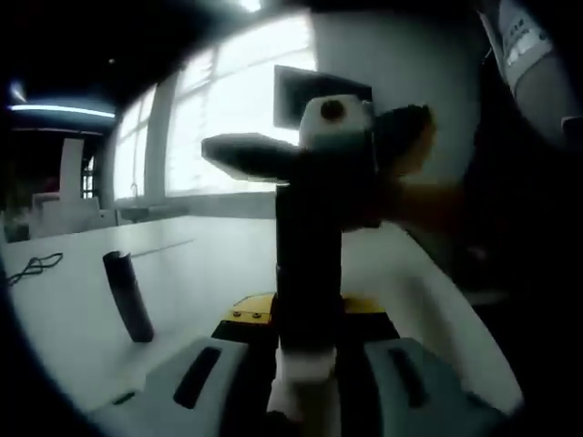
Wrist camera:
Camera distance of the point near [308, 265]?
Maybe 0.092 m.

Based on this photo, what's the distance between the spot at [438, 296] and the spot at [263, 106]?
roughly 1.594 m

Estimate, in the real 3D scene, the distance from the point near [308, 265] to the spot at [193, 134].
About 2.065 m apart.

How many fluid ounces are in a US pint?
16 US fluid ounces

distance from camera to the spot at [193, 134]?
Around 1.659 m.

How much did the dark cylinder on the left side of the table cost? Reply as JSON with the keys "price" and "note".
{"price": null, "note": "The photo can't show what it cost."}

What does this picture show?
It shows a dim room seen from a gripper's camera, with a dark object right in front of the gripper, a pale table holding a dark cylinder and a thin cord, and bright windows in the background.

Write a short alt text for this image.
A gripper's view over a pale tabletop with a dark cylinder on it and bright windows behind.

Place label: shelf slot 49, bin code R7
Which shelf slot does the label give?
Shelf slot 49

